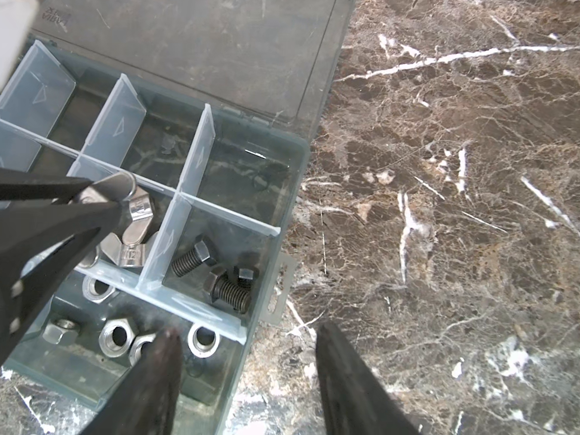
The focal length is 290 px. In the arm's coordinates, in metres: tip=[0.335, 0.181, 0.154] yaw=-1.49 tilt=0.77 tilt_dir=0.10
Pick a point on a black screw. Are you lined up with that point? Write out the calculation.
Black screw: pixel (202, 253)
Where the gripper would land if lowered straight down: (248, 303)
Error right in the picture ~ -0.034 m
Error up in the picture ~ 0.032 m
Picture right, in the arm's axes = (cos(yaw), sin(yaw)) = (cos(-1.49), sin(-1.49)) = (0.081, -0.997)
Picture up, in the arm's axes = (-sin(yaw), cos(yaw)) = (0.997, 0.081)
Move = error right * picture right + error up * picture up = -0.034 * (0.081, -0.997) + 0.032 * (0.997, 0.081) = (0.029, 0.036) m
New position = tip + move = (0.335, 0.181) + (0.029, 0.036) = (0.364, 0.217) m
Length of the move = sqrt(0.029**2 + 0.036**2) = 0.046 m
Lined up (within 0.02 m)? 0.046 >= 0.02, so no
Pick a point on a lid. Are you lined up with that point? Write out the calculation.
Lid: pixel (188, 4)
Where the gripper would land if lowered straight down: (248, 303)
Error right in the picture ~ -0.063 m
Error up in the picture ~ 0.269 m
Picture right, in the arm's axes = (cos(yaw), sin(yaw)) = (cos(-1.49), sin(-1.49)) = (0.081, -0.997)
Picture up, in the arm's axes = (-sin(yaw), cos(yaw)) = (0.997, 0.081)
Move = error right * picture right + error up * picture up = -0.063 * (0.081, -0.997) + 0.269 * (0.997, 0.081) = (0.263, 0.085) m
New position = tip + move = (0.335, 0.181) + (0.263, 0.085) = (0.598, 0.266) m
Length of the move = sqrt(0.263**2 + 0.085**2) = 0.276 m
Lined up (within 0.02 m)? 0.276 >= 0.02, so no
